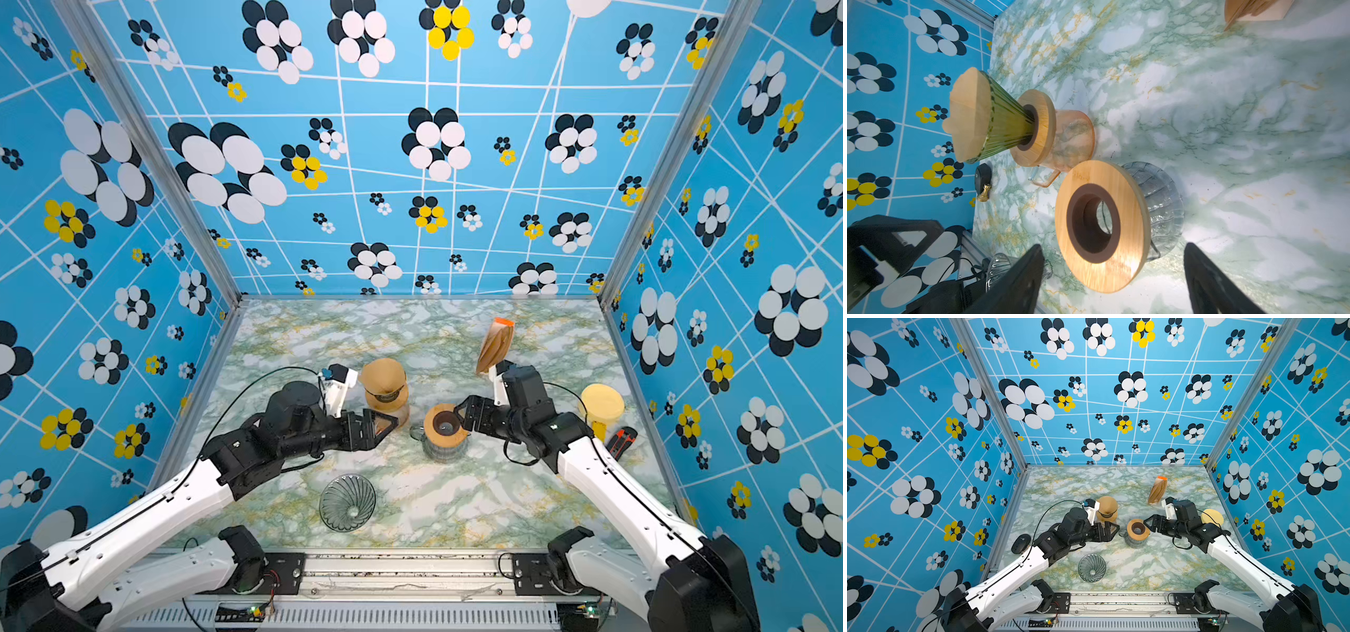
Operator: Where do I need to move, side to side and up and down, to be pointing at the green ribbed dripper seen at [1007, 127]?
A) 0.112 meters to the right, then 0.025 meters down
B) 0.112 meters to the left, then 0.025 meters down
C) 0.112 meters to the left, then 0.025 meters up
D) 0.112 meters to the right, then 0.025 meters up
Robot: C)
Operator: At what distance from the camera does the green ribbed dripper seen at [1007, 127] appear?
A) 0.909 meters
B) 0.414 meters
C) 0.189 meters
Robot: C)
